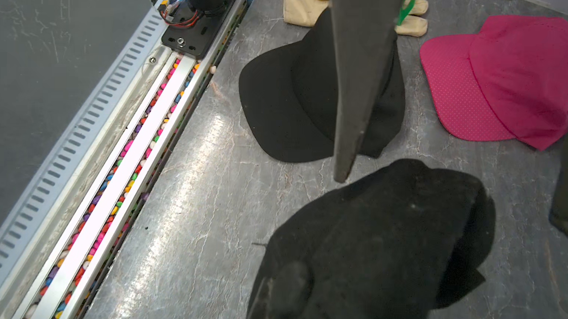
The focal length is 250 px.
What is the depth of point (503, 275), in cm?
31.7
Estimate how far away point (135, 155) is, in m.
0.344
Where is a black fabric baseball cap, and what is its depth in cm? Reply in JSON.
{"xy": [289, 79], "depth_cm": 38.0}
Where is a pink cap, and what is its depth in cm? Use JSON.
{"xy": [501, 74], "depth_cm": 35.5}
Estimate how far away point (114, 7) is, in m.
0.410
